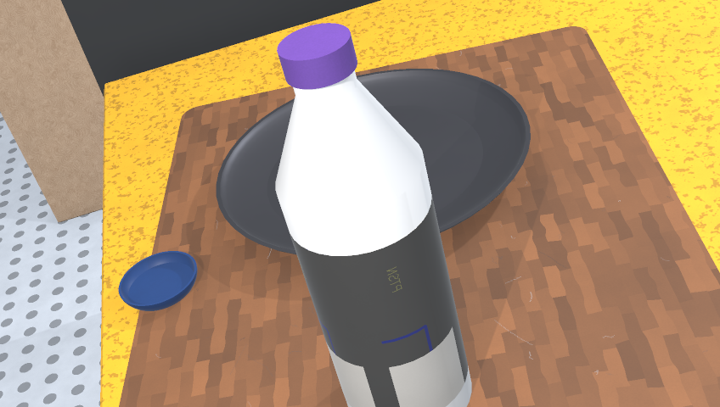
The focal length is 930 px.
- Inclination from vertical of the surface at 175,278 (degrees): 90
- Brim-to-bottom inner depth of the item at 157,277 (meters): 0.007
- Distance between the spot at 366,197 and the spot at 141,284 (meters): 0.280
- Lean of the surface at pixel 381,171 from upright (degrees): 26
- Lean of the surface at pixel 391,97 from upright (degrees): 74
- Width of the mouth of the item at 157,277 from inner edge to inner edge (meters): 0.050
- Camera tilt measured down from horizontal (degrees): 36
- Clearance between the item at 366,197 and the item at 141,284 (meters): 0.139
